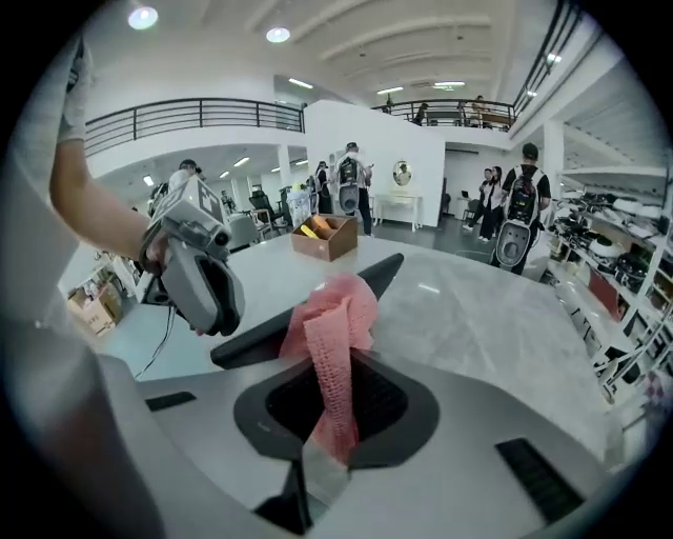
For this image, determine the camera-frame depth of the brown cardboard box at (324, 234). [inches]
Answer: It's roughly 21.1 inches from the lens.
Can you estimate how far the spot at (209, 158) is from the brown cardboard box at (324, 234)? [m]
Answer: Straight line: 4.807 meters.
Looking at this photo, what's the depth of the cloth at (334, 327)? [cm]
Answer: Estimated at 8.5 centimeters.
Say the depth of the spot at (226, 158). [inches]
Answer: About 127.2 inches from the camera.
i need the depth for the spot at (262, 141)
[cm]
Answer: 324.7 centimeters from the camera.
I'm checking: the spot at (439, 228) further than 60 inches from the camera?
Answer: yes
